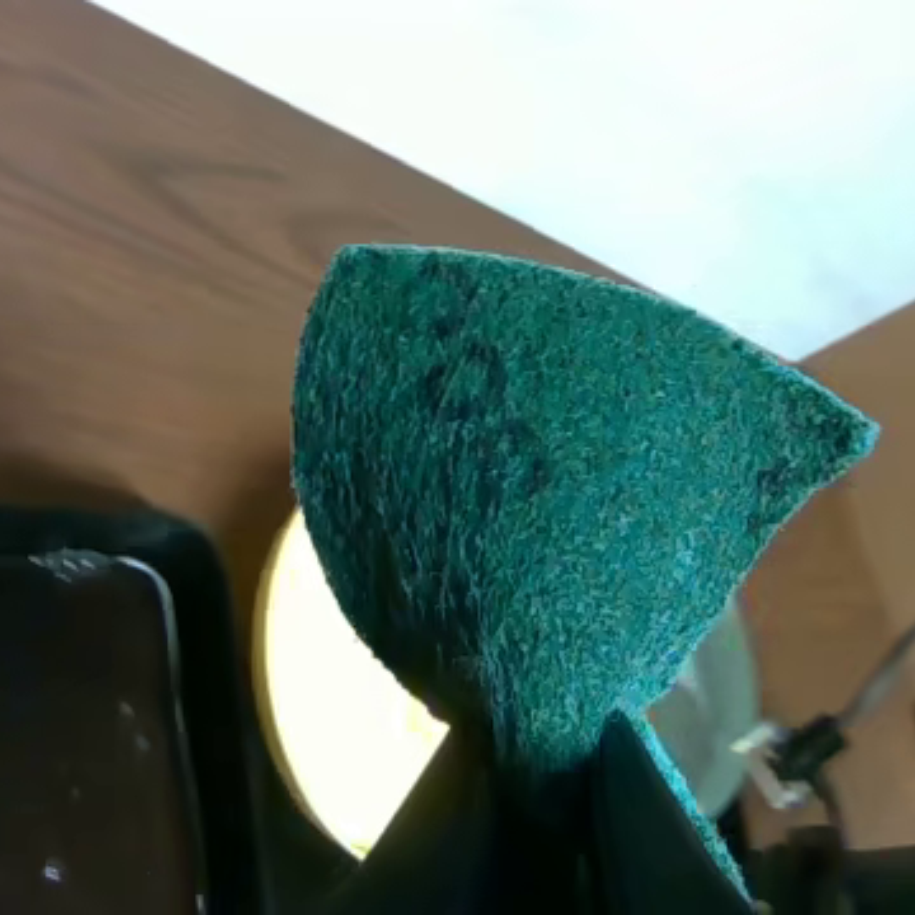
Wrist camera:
- The green sponge at x=565, y=453: how wide (millimetres)? Number only.
= 58
- Let me know the depth of the green sponge at x=565, y=453. (Unit: millimetres) Number only.
= 89
